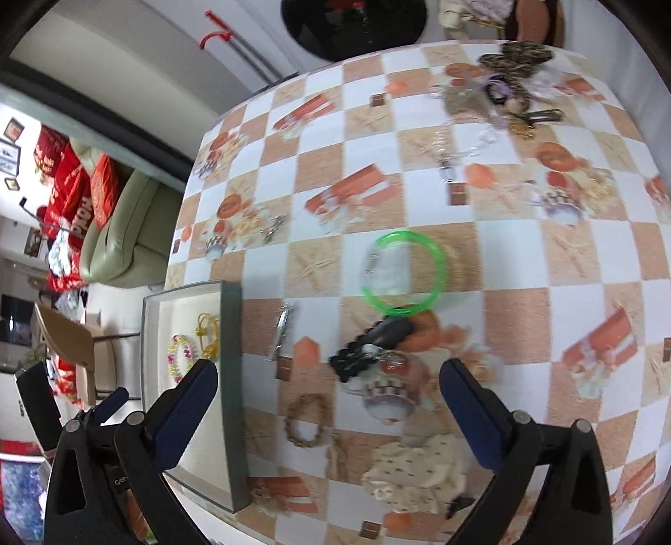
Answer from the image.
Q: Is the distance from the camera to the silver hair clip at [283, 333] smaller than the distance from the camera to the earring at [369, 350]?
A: no
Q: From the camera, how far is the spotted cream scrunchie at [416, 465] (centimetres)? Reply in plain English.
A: The z-distance from the camera to the spotted cream scrunchie at [416, 465] is 14.6cm.
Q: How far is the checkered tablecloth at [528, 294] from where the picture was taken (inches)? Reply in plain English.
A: The checkered tablecloth at [528, 294] lies at roughly 7.2in from the camera.
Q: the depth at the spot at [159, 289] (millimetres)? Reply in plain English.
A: The range from the camera to the spot at [159, 289] is 1365mm.
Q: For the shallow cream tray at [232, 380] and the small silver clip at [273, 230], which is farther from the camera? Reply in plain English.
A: Depth comparison of the shallow cream tray at [232, 380] and the small silver clip at [273, 230]: the farther is the small silver clip.
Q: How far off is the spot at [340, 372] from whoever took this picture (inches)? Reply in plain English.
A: From where the picture was taken, the spot at [340, 372] is about 8.7in away.
